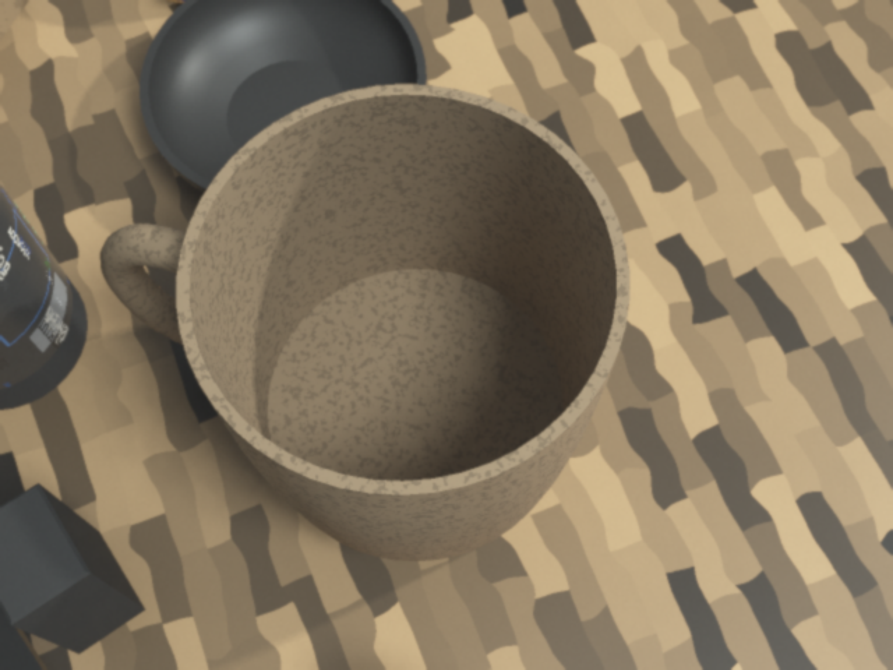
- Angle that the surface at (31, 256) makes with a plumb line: 0°
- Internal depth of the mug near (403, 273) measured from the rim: 83 millimetres
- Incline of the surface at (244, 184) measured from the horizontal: 90°
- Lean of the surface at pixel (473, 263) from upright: 6°
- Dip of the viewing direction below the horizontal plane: 67°
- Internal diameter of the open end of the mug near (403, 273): 92 millimetres
